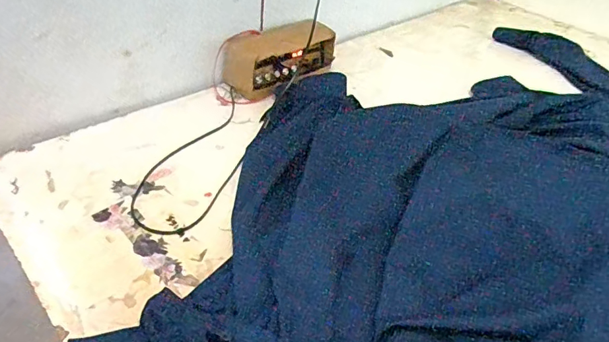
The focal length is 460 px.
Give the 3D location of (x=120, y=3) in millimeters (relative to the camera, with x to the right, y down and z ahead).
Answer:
(-235, -213, 584)

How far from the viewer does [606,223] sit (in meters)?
0.506

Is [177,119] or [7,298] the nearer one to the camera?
[177,119]

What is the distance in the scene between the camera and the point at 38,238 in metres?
0.482

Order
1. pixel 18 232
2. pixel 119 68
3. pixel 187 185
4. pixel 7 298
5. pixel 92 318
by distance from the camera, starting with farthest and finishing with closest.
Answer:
pixel 7 298 → pixel 119 68 → pixel 187 185 → pixel 18 232 → pixel 92 318

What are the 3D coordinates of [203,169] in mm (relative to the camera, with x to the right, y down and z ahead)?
(-129, -2, 587)

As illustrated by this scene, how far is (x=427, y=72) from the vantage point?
836 millimetres

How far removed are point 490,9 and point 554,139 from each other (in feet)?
1.992

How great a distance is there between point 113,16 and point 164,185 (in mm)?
229

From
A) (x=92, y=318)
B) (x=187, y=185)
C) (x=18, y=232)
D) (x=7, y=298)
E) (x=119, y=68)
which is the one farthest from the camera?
(x=7, y=298)

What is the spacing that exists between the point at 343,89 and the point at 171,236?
35.1cm

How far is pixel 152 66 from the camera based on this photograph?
2.179 feet

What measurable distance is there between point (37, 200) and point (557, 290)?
0.561 meters

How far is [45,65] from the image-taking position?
0.557 meters

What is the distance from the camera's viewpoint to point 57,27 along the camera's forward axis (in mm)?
542

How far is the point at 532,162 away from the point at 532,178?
27 millimetres

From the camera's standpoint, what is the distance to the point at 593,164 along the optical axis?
556 millimetres

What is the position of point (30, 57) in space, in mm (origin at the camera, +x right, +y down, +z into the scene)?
(-321, -133, 537)

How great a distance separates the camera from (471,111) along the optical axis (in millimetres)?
643

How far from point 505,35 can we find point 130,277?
85.3cm

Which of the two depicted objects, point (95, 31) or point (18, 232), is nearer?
point (18, 232)

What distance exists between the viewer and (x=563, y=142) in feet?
1.915

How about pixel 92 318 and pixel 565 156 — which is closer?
pixel 92 318
